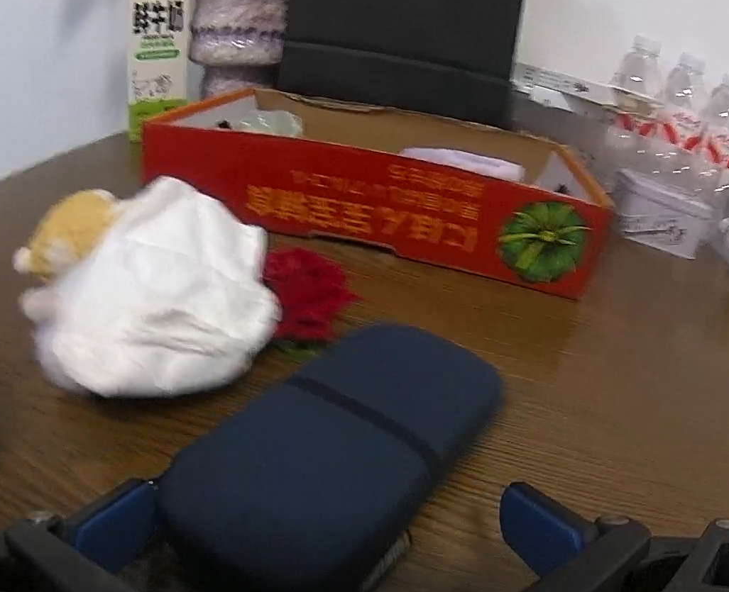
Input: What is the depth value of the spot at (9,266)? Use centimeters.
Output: Depth: 29.0 centimeters.
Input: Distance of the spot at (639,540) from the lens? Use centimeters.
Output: Around 7.5 centimeters.
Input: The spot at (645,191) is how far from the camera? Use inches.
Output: Approximately 19.3 inches.
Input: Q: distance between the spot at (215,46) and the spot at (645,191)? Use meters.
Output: It comes to 0.495 meters.
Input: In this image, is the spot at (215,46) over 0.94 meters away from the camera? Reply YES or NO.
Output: NO
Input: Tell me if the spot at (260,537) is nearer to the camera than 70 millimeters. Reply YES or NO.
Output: NO
